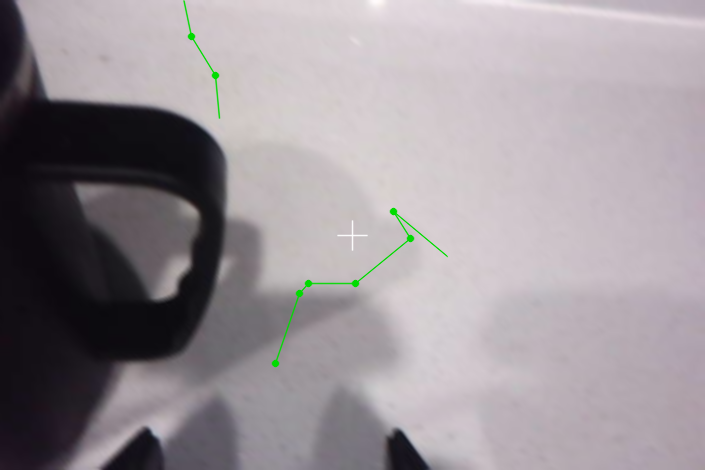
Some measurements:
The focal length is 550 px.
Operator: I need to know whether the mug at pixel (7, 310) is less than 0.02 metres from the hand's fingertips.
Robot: No.
